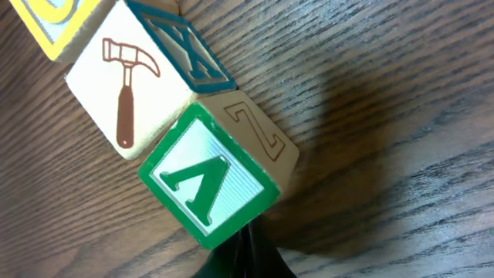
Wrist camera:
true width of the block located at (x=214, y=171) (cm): 4.1
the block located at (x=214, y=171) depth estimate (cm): 6.2
